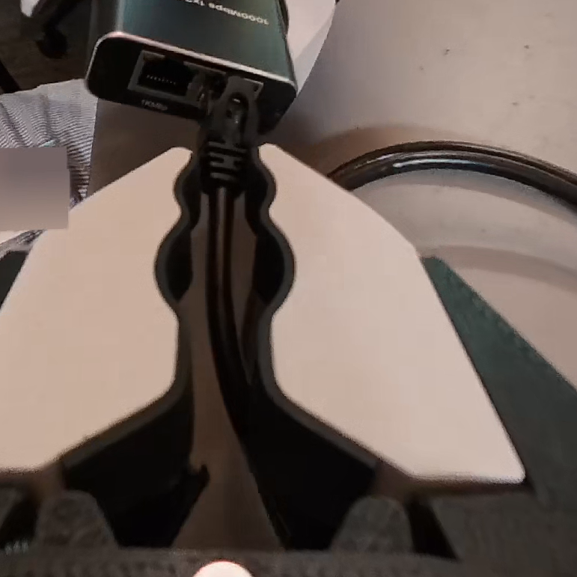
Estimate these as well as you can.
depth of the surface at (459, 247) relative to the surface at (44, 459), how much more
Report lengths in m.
0.137 m

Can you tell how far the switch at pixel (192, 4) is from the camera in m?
0.146 m

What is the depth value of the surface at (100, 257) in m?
0.092 m

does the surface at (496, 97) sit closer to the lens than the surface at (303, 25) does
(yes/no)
no

